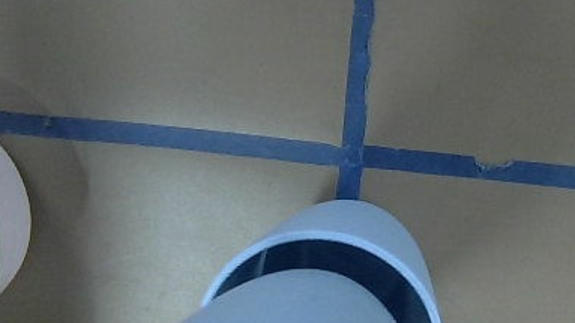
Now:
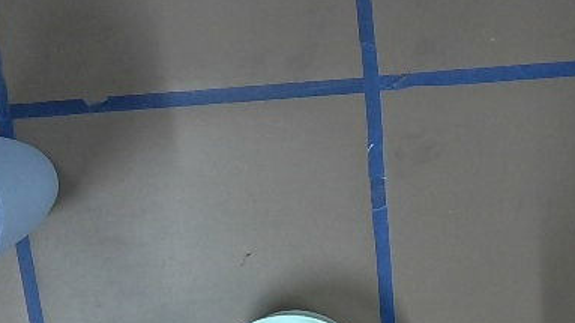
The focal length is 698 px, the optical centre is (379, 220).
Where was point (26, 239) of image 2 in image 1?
out of view
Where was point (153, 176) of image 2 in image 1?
[547, 284]
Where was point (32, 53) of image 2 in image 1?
[417, 78]
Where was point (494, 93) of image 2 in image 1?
out of view
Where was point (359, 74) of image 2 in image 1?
out of view
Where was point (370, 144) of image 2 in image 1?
out of view
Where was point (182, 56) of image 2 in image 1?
out of view
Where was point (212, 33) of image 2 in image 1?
out of view
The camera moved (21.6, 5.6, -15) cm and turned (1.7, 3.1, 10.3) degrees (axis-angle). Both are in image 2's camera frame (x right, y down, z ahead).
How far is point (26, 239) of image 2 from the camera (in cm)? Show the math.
Match in image 1: out of view, so can't triangulate
Depth ≈ 47.8 cm
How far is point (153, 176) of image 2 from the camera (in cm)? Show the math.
Match in image 1: (547, 284)
Lens distortion: small
Corrected for the turn = (547, 284) rotated by (-1.7, -3.1, -10.3) degrees = (519, 276)
Parallax in x = 519 - 153 = 366 px
Pixels from centre = 519 - 379 = 140 px
Depth = (focal length · move right - pixels from centre · move ahead) / parallax = (698 · 21.6 - 140 · (-15)) / 366 = (15076.8 - (-2100)) / 366 = 17176.8 / 366 = 46.9 cm
